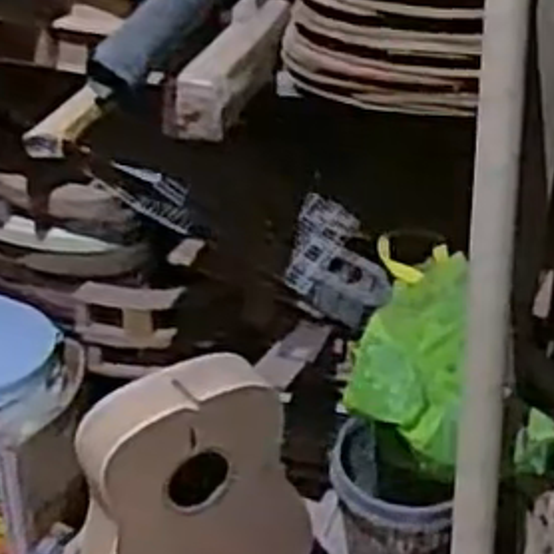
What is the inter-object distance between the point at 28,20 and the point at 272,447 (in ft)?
2.413

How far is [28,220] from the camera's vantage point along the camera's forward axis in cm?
210.5

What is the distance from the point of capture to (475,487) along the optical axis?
5.443ft

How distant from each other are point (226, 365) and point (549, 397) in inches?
22.37

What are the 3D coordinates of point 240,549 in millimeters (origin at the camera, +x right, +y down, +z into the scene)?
(-57, 427, 1808)

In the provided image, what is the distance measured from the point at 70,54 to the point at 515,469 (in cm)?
91.8

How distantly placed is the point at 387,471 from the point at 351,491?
0.233 ft

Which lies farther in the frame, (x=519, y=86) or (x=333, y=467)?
(x=333, y=467)

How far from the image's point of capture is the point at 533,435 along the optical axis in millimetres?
1748

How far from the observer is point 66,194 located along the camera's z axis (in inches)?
80.45

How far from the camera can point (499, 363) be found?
1.621m

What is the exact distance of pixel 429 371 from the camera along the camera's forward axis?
175.8 cm

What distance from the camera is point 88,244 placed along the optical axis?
81.03 inches

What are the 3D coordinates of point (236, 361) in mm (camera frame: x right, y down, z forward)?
(-62, 131, 1779)

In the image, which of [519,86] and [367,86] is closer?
[519,86]

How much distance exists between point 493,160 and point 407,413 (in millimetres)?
410

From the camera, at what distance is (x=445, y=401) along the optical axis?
176.9 cm

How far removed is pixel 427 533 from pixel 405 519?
4.3 centimetres

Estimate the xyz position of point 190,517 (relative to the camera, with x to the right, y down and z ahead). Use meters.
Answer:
(-0.128, 0.359, 1.727)

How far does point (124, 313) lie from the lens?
2.020m
